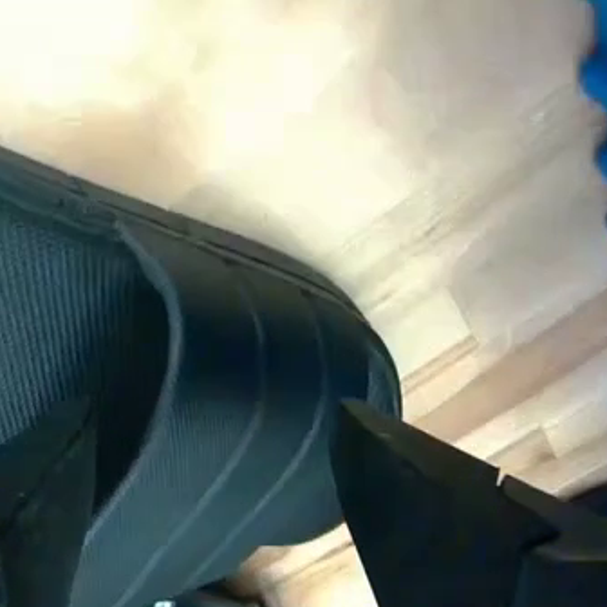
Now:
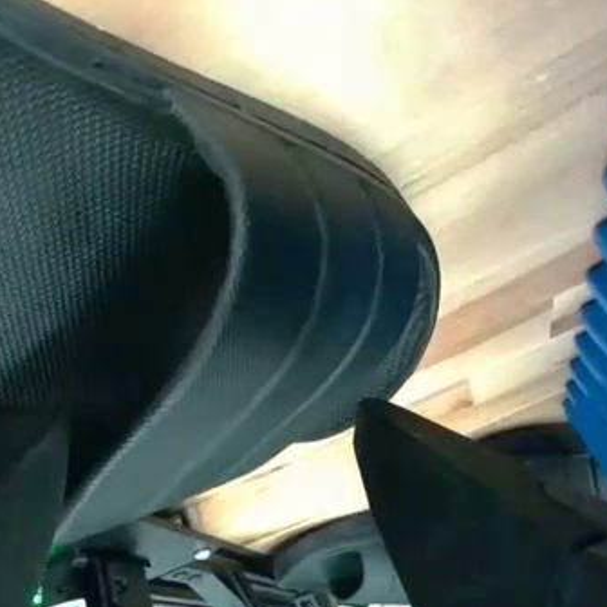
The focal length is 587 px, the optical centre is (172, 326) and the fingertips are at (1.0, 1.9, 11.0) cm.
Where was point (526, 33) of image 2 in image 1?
[491, 100]
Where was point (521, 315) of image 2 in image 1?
[582, 354]
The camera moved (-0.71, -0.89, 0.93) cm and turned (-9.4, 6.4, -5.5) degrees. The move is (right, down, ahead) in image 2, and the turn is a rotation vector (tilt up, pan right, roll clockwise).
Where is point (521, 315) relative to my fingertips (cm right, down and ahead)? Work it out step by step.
In image 1: (582, 354)
Lens distortion: small
With the camera's turn undone = (582, 354) rotated by (9.4, -6.4, 5.5) degrees = (492, 293)
Disparity in x = 492 − 521 = -29 px
Pixels from centre = 492 − 172 = 320 px
Depth = (focal length × move right − pixels from centre × move ahead) / disparity = (587 × (-0.71) − 320 × 0.93) / (-29) = (-416.77 − 297.6) / (-29) = -714.37 / (-29) = 24.6 cm
Right of the camera = (x − centre x) × depth / focal length = (521 − 172) × 24.6 / 587 = 14.6 cm
Down from the camera = (y − centre y) × depth / focal length = (315 − 326) × 24.6 / 587 = -0.5 cm
Offset = (right, down, depth) − fingertips = (14.6, -0.5, 24.6) − (1.0, 1.9, 11.0) = (13.6, -2.4, 13.6) cm
Is that point where the fingertips would close? no
